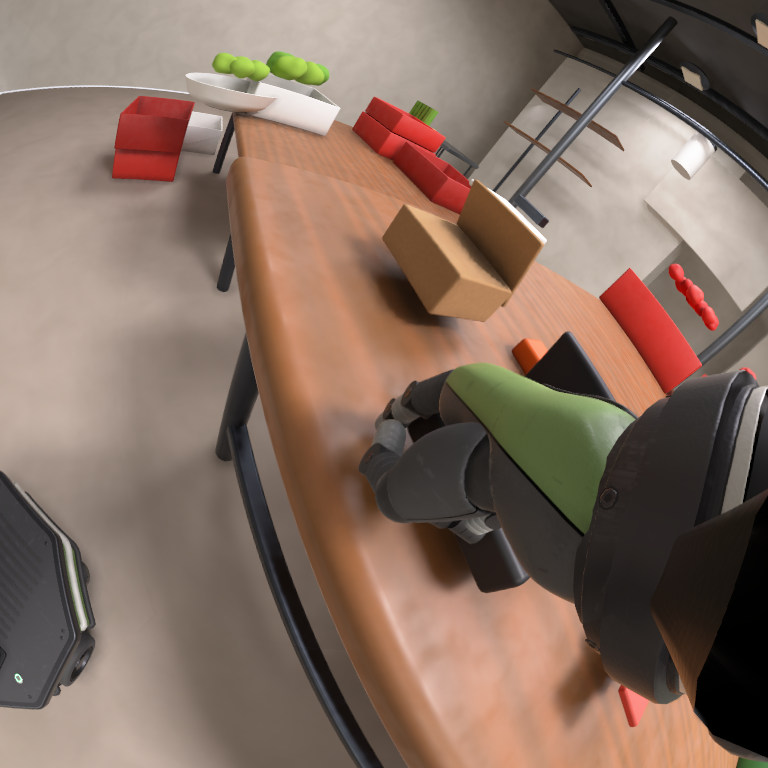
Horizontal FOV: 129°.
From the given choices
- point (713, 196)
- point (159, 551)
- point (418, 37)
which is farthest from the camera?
point (418, 37)

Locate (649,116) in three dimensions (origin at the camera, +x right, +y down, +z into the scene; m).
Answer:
(3.541, -3.567, 2.508)

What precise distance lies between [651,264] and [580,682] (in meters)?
4.530

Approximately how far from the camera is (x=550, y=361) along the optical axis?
205 mm

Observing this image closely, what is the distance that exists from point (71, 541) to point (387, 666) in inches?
33.12

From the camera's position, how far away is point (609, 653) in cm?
3.2

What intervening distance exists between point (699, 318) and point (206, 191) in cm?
566.6

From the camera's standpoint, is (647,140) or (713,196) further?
(647,140)

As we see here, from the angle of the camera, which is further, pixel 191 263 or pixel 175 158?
pixel 175 158

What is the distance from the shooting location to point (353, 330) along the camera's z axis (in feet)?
0.918

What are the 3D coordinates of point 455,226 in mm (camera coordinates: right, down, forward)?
(84, -185, 364)

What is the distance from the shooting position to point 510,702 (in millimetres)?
145

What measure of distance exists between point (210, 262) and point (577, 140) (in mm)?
5107

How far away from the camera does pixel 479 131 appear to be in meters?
5.036

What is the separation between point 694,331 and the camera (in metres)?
3.277

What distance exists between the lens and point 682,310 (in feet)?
11.139

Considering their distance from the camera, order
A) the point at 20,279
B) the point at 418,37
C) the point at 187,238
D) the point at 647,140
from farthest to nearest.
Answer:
1. the point at 418,37
2. the point at 647,140
3. the point at 187,238
4. the point at 20,279

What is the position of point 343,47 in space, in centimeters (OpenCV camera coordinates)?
(-56.7, -471.5, 307.4)

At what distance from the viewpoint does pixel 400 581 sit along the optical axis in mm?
173

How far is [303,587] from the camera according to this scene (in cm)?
83.4

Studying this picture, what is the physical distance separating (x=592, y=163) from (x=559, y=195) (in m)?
0.726

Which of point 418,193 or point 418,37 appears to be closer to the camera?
point 418,193

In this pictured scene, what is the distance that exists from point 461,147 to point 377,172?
5429mm
